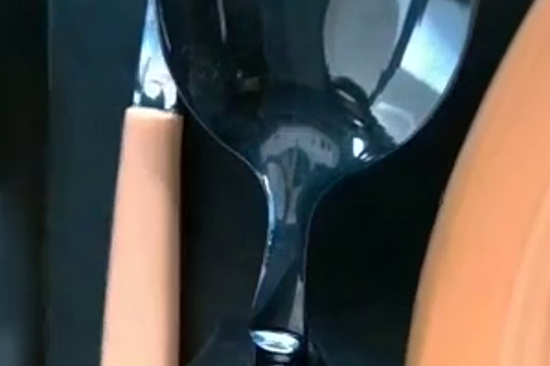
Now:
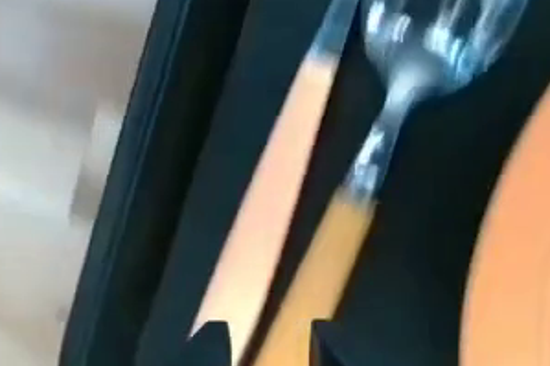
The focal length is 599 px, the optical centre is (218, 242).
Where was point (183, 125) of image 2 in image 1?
[2, 222]
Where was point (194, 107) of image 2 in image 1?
[9, 195]
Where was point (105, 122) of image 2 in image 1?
out of view
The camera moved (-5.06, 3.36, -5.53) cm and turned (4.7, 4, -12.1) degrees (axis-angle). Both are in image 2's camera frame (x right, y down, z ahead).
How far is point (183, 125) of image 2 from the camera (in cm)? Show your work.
Match in image 1: (2, 222)
Lens distortion: small
With the camera's turn undone = (2, 222) rotated by (-4.7, -4, 12.1) degrees = (-42, 220)
Shift in x = -42 − 183 = -225 px
Pixels from centre = -42 − 218 = -260 px
Depth = (focal length × move right − pixels from centre × move ahead) ÷ shift = (599 × (-5.06) − (-260) × (-5.53)) ÷ (-225) = (-3030.94 − 1437.8) ÷ (-225) = -4468.74 ÷ (-225) = 19.9 cm
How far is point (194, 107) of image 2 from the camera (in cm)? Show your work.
Match in image 1: (9, 195)
Lens distortion: small
With the camera's turn undone = (9, 195) rotated by (-4.7, -4, 12.1) degrees = (-28, 195)
Shift in x = -28 − 194 = -222 px
Pixels from centre = -28 − 218 = -246 px
Depth = (focal length × move right − pixels from centre × move ahead) ÷ shift = (599 × (-5.06) − (-246) × (-5.53)) ÷ (-222) = (-3030.94 − 1360.38) ÷ (-222) = -4391.32 ÷ (-222) = 19.8 cm
